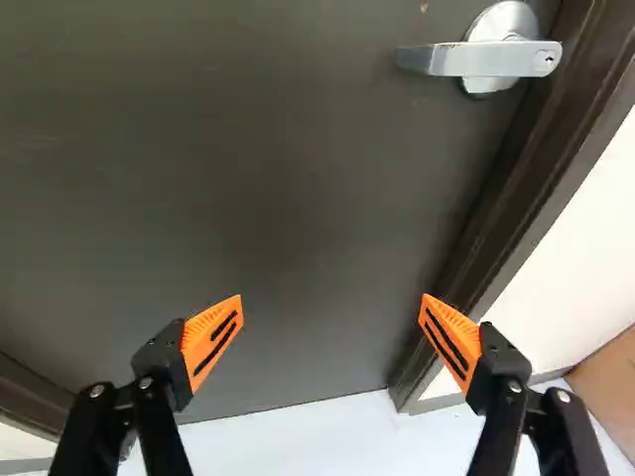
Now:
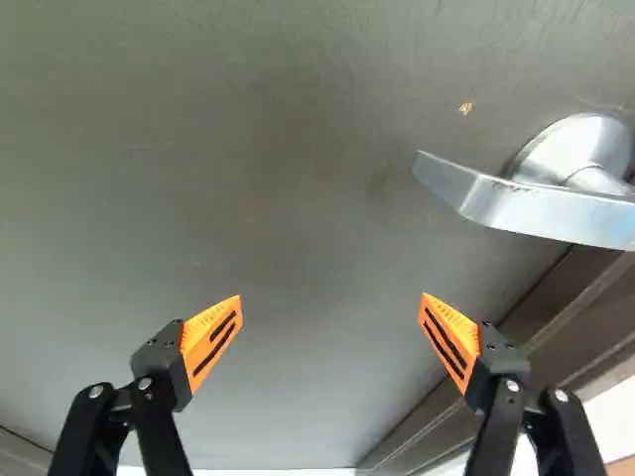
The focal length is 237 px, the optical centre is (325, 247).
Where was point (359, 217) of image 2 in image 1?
[366, 107]
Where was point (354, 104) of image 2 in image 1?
[353, 16]
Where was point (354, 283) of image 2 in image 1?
[368, 169]
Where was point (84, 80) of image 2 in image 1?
[181, 24]
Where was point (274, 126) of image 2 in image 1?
[303, 40]
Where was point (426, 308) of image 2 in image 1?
on the gripper
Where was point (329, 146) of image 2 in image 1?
[340, 50]
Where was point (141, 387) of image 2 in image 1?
on the gripper
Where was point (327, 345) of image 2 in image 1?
[354, 238]
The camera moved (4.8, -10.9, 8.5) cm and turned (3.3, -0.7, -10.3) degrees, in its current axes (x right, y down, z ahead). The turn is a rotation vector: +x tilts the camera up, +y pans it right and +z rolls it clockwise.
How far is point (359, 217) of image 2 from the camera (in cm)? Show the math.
In image 1: (366, 107)
Lens distortion: small
Corrected for the turn = (366, 107) rotated by (-3.3, 0.7, 10.3) degrees = (390, 134)
Shift in y = 134 - 217 = -83 px
Pixels from centre = 134 - 247 = -113 px
Depth = (focal length * move down - pixels from centre * move ahead) / shift = (237 * (-10.9) - (-113) * 8.5) / (-83) = (-2583.3 - (-960.5)) / (-83) = -1622.8 / (-83) = 19.6 cm
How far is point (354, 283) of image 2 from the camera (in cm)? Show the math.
In image 1: (368, 169)
Lens distortion: small
Corrected for the turn = (368, 169) rotated by (-3.3, 0.7, 10.3) degrees = (382, 193)
Shift in y = 193 - 283 = -90 px
Pixels from centre = 193 - 247 = -54 px
Depth = (focal length * move down - pixels from centre * move ahead) / shift = (237 * (-10.9) - (-54) * 8.5) / (-90) = (-2583.3 - (-459)) / (-90) = -2124.3 / (-90) = 23.6 cm
